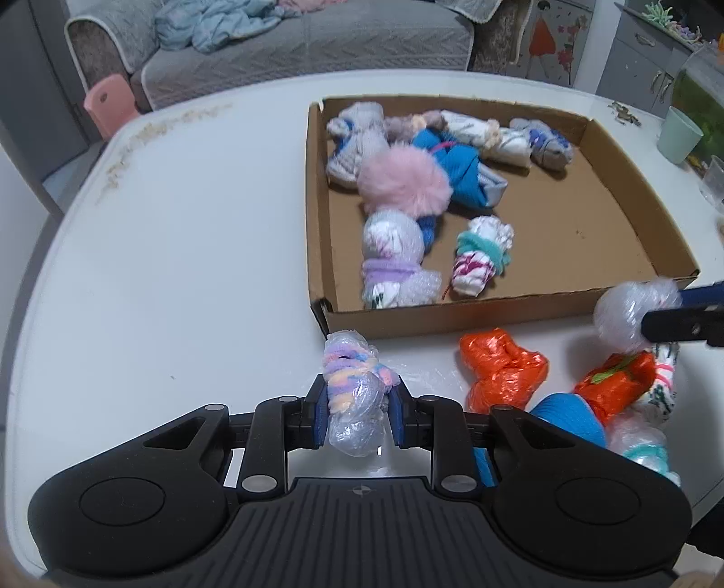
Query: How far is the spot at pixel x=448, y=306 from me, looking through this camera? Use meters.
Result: Around 0.175 meters.
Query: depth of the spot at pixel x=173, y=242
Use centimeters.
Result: Around 25.5 centimeters.
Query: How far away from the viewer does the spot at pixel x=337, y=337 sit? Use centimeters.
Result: Around 15.7 centimeters.
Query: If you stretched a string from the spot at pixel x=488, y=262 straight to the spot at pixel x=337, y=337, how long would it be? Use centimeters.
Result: Around 10.8 centimeters.
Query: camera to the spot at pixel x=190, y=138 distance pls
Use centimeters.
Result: Around 33.6 centimeters.
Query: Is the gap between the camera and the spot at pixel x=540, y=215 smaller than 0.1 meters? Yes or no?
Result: No.
